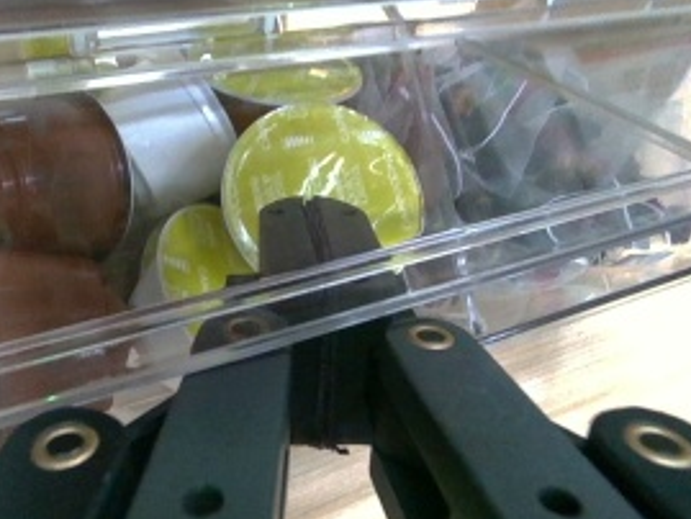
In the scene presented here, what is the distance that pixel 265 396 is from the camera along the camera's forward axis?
0.065 m

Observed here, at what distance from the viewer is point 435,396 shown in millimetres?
66

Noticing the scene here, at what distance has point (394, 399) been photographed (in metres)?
0.073

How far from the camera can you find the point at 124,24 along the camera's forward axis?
116 mm

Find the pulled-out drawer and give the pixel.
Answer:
[548, 227]

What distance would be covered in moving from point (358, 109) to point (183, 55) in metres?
0.053

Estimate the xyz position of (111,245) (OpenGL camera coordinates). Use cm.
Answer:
(-6.4, 0.4, -14.6)

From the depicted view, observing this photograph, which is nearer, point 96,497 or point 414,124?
point 96,497

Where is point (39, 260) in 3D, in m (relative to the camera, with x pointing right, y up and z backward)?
(-0.071, 0.000, -0.121)

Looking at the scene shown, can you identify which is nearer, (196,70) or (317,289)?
(317,289)

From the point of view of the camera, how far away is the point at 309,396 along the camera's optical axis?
0.277 ft

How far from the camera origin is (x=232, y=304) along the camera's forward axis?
83 millimetres

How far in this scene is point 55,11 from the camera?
10.9cm

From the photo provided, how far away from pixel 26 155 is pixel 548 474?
0.132 metres

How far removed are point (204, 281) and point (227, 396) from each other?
0.245 feet

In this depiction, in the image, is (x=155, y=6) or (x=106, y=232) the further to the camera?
(x=106, y=232)

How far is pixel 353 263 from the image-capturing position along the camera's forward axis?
0.093 m

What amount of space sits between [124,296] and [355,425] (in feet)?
0.268
